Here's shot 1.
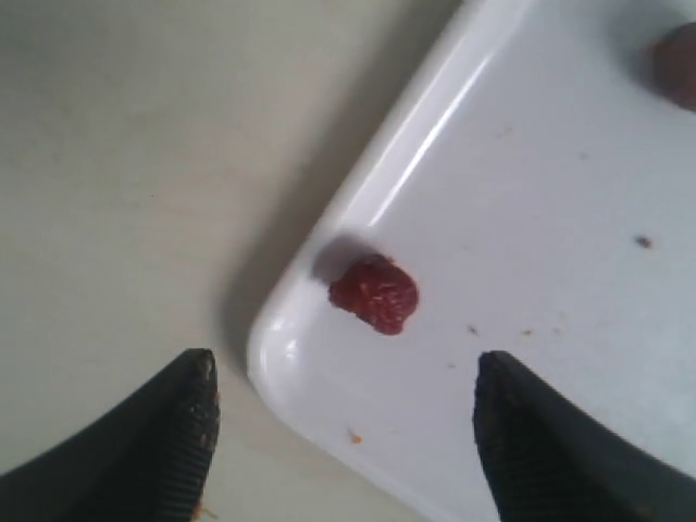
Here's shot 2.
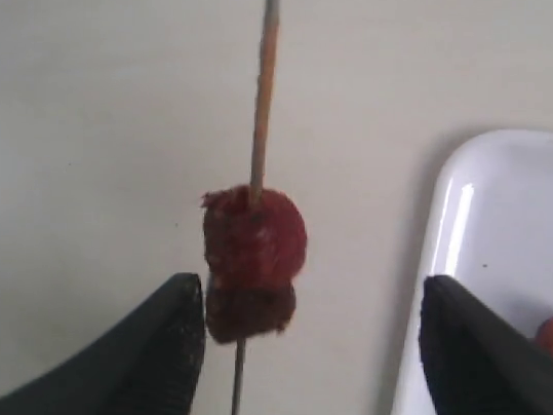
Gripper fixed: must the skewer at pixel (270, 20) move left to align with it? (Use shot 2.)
No
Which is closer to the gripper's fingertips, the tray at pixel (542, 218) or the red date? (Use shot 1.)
The red date
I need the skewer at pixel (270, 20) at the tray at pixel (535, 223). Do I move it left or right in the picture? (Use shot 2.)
Right
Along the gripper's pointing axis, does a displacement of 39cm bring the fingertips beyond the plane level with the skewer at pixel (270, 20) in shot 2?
Yes
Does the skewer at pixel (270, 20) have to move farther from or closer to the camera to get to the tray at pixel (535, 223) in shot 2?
Closer
